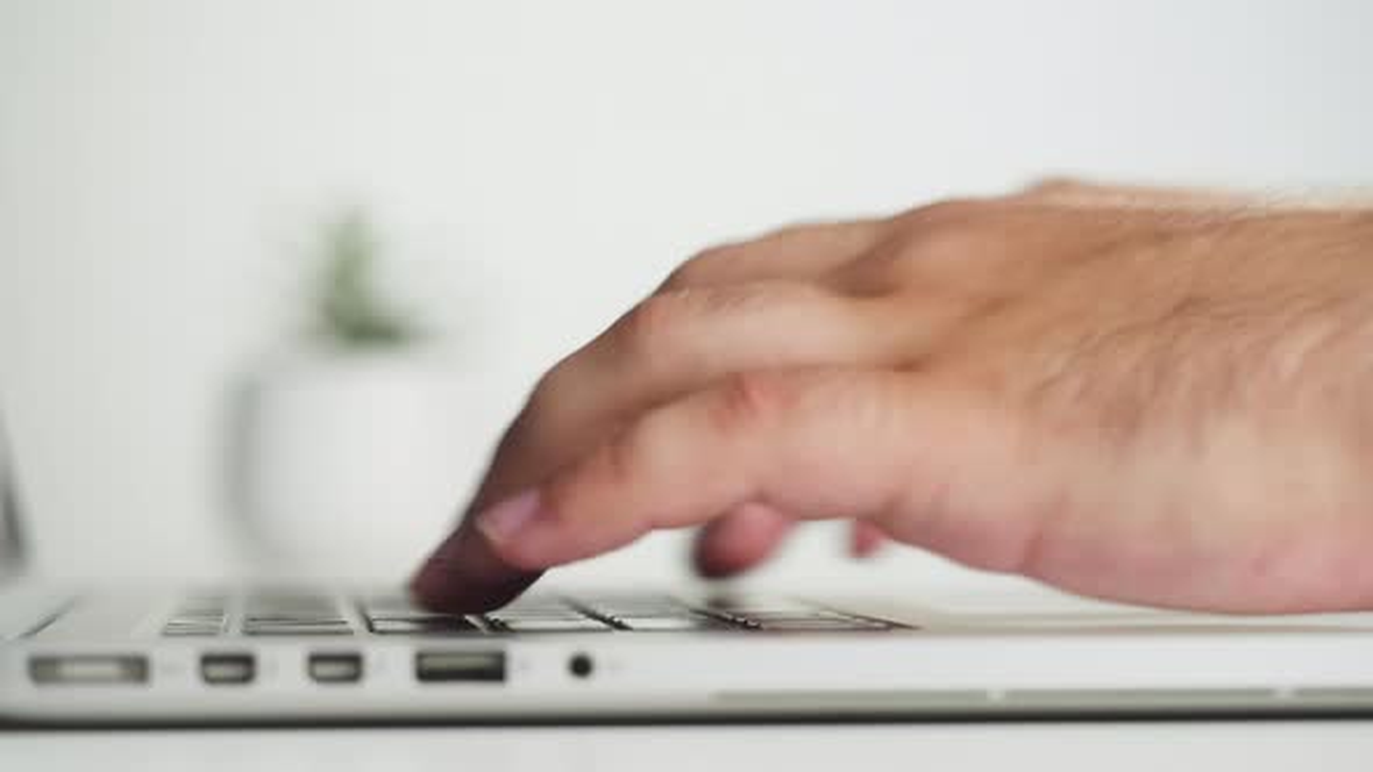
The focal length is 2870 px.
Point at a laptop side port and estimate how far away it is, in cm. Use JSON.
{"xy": [89, 670], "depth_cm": 36.8}
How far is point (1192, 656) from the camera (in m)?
0.388
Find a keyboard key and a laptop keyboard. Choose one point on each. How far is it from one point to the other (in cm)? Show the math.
Keyboard key: pixel (817, 626), depth ~ 41.4 cm
Laptop keyboard: pixel (506, 624), depth ~ 41.4 cm
Gap across the image ~ 4.5 cm
Depth gap = 41.4 - 41.4 = 0.0 cm
Straight-line distance = sqrt(gap across the image**2 + depth gap**2) = sqrt(4.5**2 + 0.0**2) = 4.5 cm
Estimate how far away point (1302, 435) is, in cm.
41.4
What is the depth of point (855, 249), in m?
0.540
